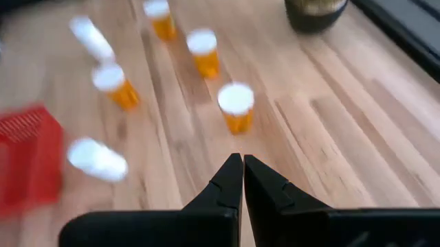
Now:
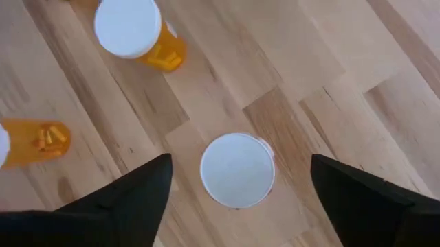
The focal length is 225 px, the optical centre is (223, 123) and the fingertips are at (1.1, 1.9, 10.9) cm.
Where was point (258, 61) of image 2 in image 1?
[254, 79]
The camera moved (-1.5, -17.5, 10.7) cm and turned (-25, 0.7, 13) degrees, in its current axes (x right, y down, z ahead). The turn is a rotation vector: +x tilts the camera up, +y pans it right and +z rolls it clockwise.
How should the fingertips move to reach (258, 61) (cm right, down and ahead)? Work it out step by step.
Same point in image 1: (254, 79)
Lens distortion: small
With the camera's turn undone = (254, 79) rotated by (25, -0.7, -13) degrees = (232, -47)
Parallax in y = -47 − 61 = -108 px
Pixels from centre = -47 − 123 = -170 px
Depth = (focal length × move down − pixels from centre × move ahead) ÷ parallax = (225 × (-17.5) − (-170) × 10.7) ÷ (-108) = (-3937.5 − (-1819)) ÷ (-108) = -2118.5 ÷ (-108) = 19.6 cm
Right of the camera = (x − centre x) × depth ÷ focal length = (258 − 223) × 19.6 ÷ 225 = 3.0 cm
Down from the camera = (y − centre y) × depth ÷ focal length = (61 − 123) × 19.6 ÷ 225 = -5.4 cm
Offset = (right, down, depth) − fingertips = (3.0, -5.4, 19.6) − (1.1, 1.9, 10.9) = (1.9, -7.3, 8.7) cm
Between the fingers? no
